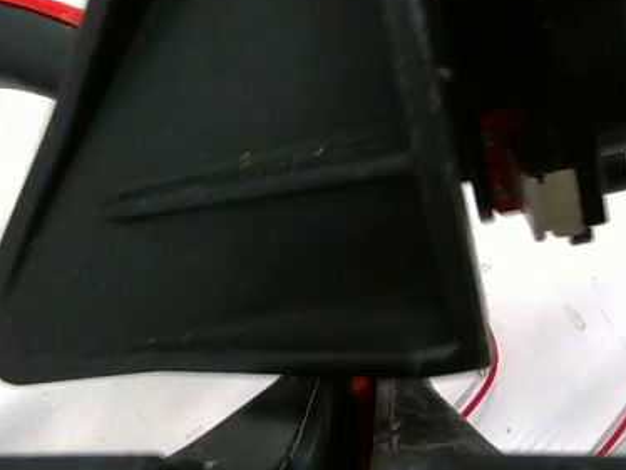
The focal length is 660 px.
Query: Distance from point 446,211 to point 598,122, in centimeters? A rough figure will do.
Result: 3
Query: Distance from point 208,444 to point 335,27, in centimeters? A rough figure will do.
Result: 5
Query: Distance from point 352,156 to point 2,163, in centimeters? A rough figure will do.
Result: 31
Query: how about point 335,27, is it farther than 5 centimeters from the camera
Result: yes
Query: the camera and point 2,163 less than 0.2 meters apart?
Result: no
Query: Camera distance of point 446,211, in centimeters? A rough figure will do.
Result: 7
